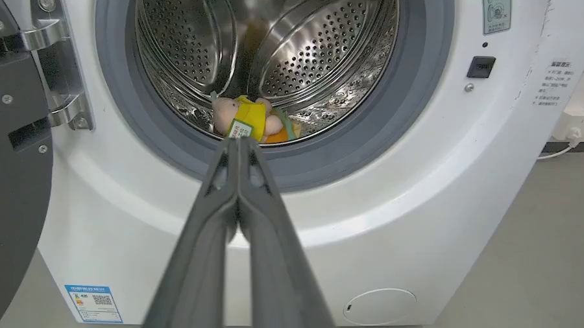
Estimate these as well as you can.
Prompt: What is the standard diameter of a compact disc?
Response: Twelve centimetres.

Prompt: Depth estimate for point 339,11, please. (Unit: mm)
Response: around 616 mm

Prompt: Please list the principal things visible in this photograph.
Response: A front-loading washing machine with its door open, a soft toy inside the drum, and a grey gripper are visible.

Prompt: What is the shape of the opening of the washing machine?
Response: It is round.

Prompt: Out of point 100,190 and the doll at pixel 243,118, which one is the farther away?
Response: the doll at pixel 243,118

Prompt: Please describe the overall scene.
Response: The photograph shows the front of a white washing machine with its door open to the left. A pinkish and yellow soft toy lies at the bottom of the metal drum. A grey gripper extends from the lower edge of the view towards the opening.

